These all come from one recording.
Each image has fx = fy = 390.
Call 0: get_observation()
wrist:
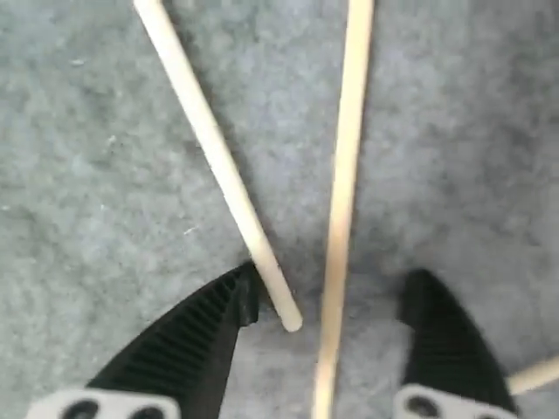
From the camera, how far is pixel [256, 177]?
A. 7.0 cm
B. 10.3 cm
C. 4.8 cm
B.

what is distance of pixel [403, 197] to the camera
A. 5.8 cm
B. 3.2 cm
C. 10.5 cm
C.

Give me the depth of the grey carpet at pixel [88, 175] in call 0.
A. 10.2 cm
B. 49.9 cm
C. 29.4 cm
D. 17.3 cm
A.

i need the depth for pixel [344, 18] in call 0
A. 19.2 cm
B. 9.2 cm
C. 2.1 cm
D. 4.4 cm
B.

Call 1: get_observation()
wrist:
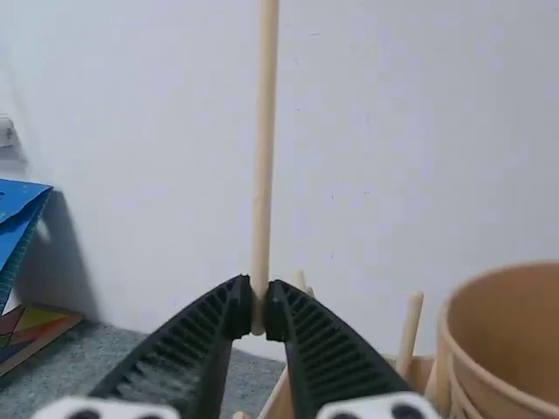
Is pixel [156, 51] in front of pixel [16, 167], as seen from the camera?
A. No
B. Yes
B.

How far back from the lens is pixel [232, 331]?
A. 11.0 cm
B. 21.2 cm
A.

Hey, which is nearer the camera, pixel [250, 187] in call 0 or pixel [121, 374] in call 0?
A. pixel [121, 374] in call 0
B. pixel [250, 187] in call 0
A.

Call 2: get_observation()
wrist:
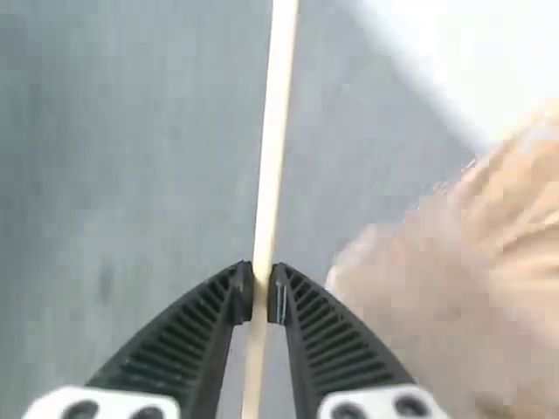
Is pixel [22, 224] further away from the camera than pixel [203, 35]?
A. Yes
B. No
B.

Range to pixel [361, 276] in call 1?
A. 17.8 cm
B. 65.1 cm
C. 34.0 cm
C.

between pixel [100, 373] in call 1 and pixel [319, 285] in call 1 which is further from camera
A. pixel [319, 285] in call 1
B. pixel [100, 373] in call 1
B.

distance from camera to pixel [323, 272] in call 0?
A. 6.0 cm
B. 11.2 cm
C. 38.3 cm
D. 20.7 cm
B.

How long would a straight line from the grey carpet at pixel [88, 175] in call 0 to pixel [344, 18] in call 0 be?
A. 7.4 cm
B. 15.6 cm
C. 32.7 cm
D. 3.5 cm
A.

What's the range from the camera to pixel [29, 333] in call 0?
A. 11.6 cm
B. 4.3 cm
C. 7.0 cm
A.

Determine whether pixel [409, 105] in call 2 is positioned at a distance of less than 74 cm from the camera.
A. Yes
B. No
A.

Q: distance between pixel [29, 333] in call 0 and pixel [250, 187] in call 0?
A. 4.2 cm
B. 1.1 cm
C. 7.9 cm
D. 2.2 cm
C.

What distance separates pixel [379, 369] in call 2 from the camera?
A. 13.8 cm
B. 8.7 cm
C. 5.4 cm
B.

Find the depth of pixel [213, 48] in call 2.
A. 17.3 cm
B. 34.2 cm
B.

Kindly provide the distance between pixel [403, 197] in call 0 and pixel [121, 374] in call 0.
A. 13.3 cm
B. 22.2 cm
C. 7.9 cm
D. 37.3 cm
C.

